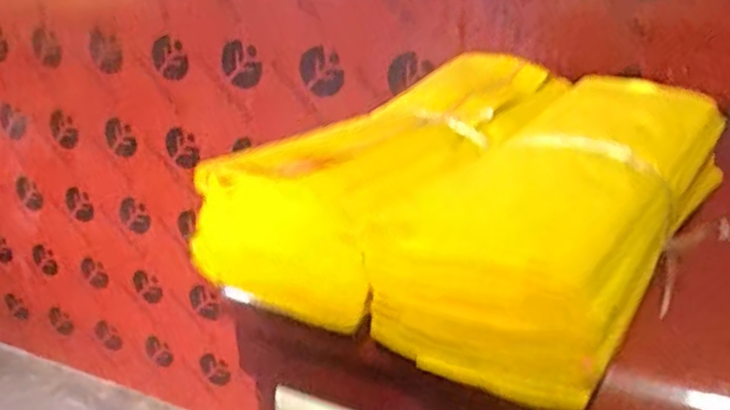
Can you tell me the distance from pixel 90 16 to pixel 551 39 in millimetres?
925

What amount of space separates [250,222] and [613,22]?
20.96 inches

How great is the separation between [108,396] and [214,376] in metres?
0.263

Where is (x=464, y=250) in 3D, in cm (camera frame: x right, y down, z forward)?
(4.6, 2.1, 32.0)

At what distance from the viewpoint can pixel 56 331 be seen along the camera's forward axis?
4.902 feet

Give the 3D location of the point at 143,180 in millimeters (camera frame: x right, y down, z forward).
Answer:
(-393, -43, 1231)

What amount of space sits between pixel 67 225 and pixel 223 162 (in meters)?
1.066

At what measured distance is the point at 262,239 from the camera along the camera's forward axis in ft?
1.309

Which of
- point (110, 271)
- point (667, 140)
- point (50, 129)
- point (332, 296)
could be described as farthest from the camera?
point (110, 271)

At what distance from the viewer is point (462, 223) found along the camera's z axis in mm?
329

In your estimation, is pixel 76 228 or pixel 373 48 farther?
pixel 76 228

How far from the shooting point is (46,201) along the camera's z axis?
1354 mm

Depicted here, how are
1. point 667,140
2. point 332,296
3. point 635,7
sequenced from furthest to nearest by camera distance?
point 635,7 → point 667,140 → point 332,296

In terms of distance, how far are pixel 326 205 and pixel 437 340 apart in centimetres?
9.1

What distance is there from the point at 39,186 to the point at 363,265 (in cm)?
117.9

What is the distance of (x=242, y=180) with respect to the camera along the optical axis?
400 mm

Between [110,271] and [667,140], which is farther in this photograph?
[110,271]

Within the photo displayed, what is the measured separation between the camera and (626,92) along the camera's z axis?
0.566 metres

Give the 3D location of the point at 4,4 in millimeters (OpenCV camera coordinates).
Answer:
(-686, -382, 1309)

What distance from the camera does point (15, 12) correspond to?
132.3cm

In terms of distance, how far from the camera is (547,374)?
1.057 ft

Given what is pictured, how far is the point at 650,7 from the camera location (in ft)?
2.411

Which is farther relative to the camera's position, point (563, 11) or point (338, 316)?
point (563, 11)
